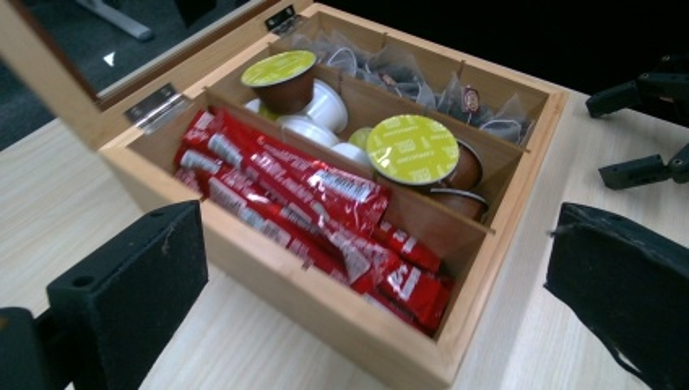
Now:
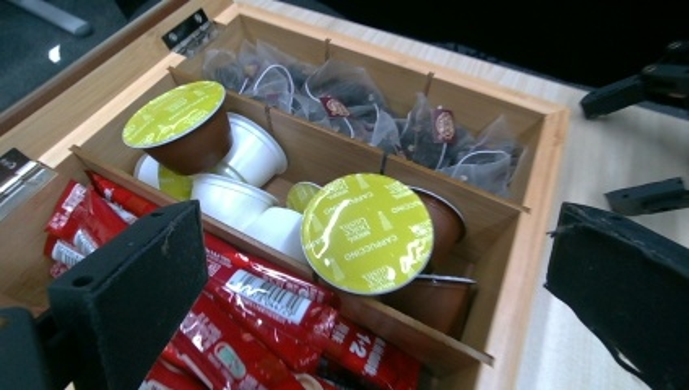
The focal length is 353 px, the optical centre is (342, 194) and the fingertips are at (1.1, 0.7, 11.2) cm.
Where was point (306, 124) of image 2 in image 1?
[369, 86]
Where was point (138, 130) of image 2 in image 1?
[254, 77]
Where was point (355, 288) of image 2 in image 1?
[403, 179]
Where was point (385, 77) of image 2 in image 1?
[428, 63]
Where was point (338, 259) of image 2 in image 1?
[393, 162]
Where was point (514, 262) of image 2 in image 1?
[514, 181]
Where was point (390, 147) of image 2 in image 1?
[429, 109]
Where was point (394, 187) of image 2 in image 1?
[432, 125]
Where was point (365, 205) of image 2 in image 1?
[412, 133]
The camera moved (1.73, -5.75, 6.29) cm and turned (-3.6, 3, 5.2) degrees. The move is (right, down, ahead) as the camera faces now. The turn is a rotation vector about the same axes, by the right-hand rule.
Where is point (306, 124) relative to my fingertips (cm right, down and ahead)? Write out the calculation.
Match in image 1: (369, 86)
Lens distortion: small
With the camera's turn undone = (369, 86) rotated by (3.6, -3, -5.2) degrees = (340, 60)
Disparity in y = 60 − 124 = -64 px
Pixels from centre = 60 − 194 = -134 px
Depth = (focal length × move down − pixels from centre × move ahead) / disparity = (353 × (-5.75) − (-134) × 6.29) / (-64) = (-2029.75 − (-842.86)) / (-64) = -1186.89 / (-64) = 18.5 cm
Right of the camera = (x − centre x) × depth / focal length = (306 − 342) × 18.5 / 353 = -1.9 cm
Down from the camera = (y − centre y) × depth / focal length = (124 − 194) × 18.5 / 353 = -3.7 cm
Offset = (right, down, depth) − fingertips = (-1.9, -3.7, 18.5) − (1.1, 0.7, 11.2) = (-3.0, -4.4, 7.3) cm
Would the fingertips close on that exact spot? no
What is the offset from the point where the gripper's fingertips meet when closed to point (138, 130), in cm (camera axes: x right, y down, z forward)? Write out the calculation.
Match in image 1: (254, 77)
Lens distortion: small
With the camera's turn undone = (254, 77) rotated by (3.6, -3, -5.2) degrees = (220, 60)
Disparity in x = 220 − 138 = 82 px
Pixels from centre = 220 − 342 = -122 px
Depth = (focal length × move right − pixels from centre × move ahead) / disparity = (353 × 1.73 − (-122) × 6.29) / 82 = (610.69 − (-767.38)) / 82 = 1378.07 / 82 = 16.8 cm
Right of the camera = (x − centre x) × depth / focal length = (138 − 342) × 16.8 / 353 = -9.7 cm
Down from the camera = (y − centre y) × depth / focal length = (130 − 194) × 16.8 / 353 = -3.0 cm
Offset = (right, down, depth) − fingertips = (-9.7, -3.0, 16.8) − (1.1, 0.7, 11.2) = (-10.8, -3.7, 5.6) cm
Would the fingertips close on that exact spot? no
